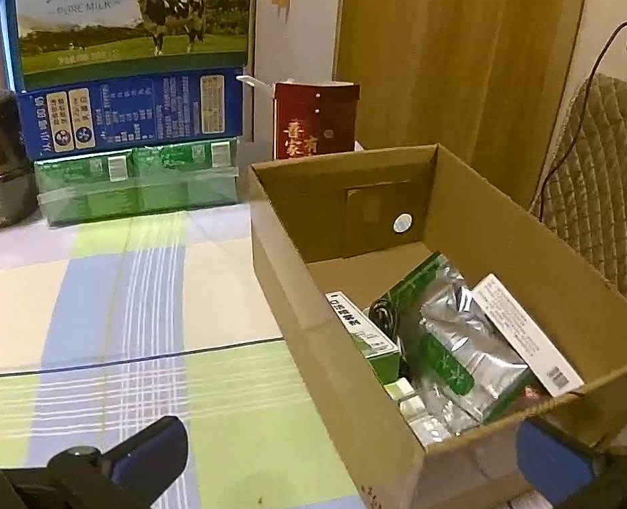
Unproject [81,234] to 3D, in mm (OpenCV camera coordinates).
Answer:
(-300, -31, 597)

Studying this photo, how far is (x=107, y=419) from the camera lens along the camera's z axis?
381mm

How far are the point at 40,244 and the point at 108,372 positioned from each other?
0.842 ft

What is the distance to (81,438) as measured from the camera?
14.29 inches

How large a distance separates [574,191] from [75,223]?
0.845m

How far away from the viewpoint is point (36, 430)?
0.363m

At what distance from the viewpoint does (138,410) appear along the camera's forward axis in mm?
391

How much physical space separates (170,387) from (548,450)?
0.361m

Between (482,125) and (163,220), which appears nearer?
(163,220)

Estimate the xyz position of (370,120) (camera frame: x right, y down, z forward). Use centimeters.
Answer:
(9.7, -23.8, 86.2)

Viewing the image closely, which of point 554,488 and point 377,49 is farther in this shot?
point 377,49

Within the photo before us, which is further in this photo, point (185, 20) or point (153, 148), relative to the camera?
point (153, 148)

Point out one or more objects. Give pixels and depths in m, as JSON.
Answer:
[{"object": "checked tablecloth", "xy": [27, 302], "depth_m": 0.491}]

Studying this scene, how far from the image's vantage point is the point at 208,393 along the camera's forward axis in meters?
0.411

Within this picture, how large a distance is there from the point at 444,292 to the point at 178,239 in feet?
1.083

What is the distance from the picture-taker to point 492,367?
0.346 metres

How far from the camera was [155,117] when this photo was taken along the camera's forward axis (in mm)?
570

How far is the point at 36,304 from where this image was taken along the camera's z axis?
1.604 ft
